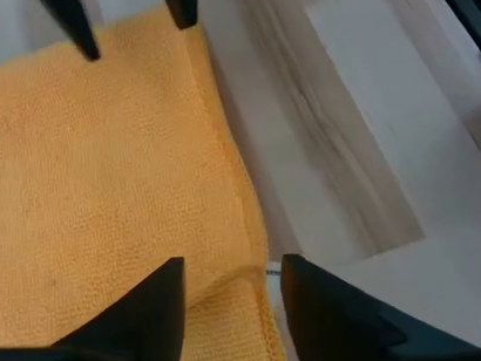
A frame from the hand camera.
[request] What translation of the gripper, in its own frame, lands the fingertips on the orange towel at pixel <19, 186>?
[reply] You'd move 3.5 inches to the left, 0.3 inches up and 2.4 inches forward.
